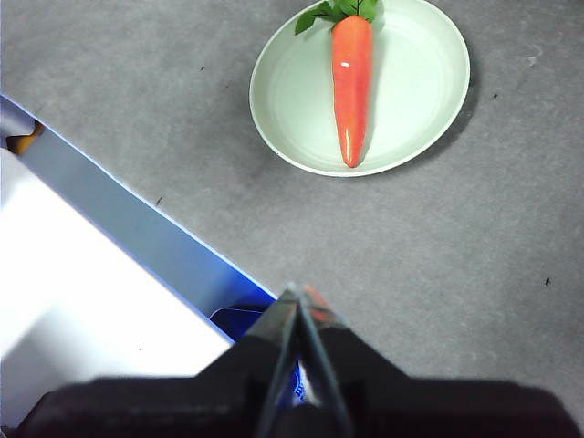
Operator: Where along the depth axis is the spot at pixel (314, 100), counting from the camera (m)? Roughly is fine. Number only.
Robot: 0.40
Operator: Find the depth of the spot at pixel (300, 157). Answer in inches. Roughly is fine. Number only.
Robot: 15
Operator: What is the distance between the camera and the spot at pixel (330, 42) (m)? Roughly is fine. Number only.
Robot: 0.42
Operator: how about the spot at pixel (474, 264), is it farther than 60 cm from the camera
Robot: no
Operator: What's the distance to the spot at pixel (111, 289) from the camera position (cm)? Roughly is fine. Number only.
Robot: 40
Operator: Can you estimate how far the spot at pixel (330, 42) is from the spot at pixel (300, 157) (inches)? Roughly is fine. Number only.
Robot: 5
